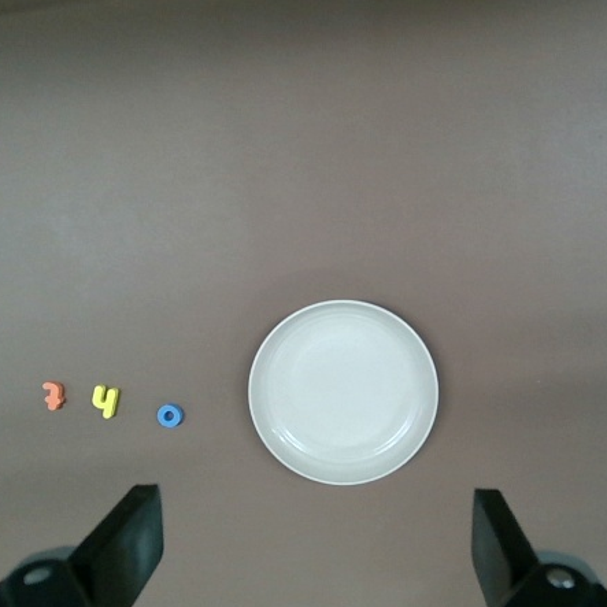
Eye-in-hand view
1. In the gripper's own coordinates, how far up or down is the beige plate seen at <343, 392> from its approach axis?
Down by 80 millimetres
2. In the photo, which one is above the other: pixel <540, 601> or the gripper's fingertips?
The gripper's fingertips
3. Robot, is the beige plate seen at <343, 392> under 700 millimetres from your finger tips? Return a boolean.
True
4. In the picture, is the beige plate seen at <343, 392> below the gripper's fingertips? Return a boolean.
False
